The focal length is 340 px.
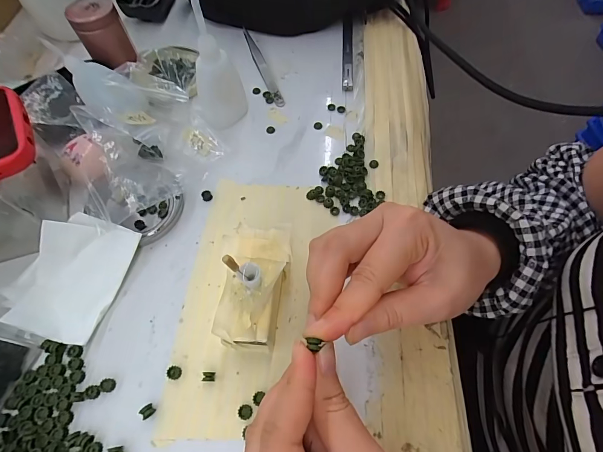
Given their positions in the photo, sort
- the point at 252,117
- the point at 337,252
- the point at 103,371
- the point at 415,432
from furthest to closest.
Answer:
the point at 252,117 > the point at 103,371 > the point at 415,432 > the point at 337,252

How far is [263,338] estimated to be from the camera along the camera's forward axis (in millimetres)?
216

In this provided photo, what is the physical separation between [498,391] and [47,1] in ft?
1.997

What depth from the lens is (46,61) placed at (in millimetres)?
388

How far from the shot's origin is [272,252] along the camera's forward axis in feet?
0.789

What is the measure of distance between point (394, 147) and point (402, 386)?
204 mm

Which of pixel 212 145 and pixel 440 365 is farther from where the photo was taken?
pixel 212 145

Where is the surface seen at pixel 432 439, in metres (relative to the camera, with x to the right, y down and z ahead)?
(0.083, 0.135, 0.212)

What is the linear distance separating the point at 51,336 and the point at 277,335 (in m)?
0.158

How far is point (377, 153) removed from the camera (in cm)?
31.7

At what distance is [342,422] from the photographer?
0.492ft

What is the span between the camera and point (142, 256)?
28.0 cm

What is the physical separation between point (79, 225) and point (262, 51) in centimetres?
26.3

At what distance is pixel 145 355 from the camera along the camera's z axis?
9.62 inches

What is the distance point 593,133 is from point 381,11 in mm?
1151

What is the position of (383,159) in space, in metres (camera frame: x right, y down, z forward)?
(0.076, -0.061, 0.313)

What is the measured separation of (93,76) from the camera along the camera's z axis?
0.333 meters

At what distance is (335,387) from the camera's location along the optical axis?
160mm

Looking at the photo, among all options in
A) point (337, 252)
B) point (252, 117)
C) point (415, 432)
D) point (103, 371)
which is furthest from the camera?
point (252, 117)

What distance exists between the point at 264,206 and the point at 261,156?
56 mm

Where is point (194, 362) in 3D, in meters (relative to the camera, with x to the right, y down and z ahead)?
(-0.074, 0.095, 0.239)

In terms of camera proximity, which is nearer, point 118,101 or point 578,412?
point 578,412

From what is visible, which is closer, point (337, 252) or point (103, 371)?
point (337, 252)
